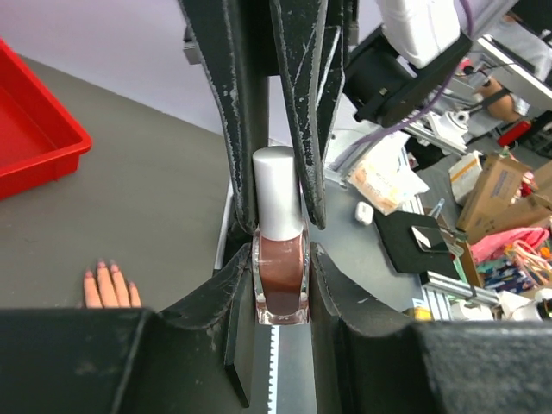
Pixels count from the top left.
**Question:** Which is longer in reality, the white cap at (x=279, y=202) or the bottle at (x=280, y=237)?
**Answer:** the bottle

**Question:** The tray at (x=43, y=142) stays where it is. Does the white cap at (x=279, y=202) need to be moved left or right to reach it?
**Answer:** left

**Question:** In the picture, would the tray at (x=43, y=142) be moved right or left to get to the bottle?
**Answer:** right

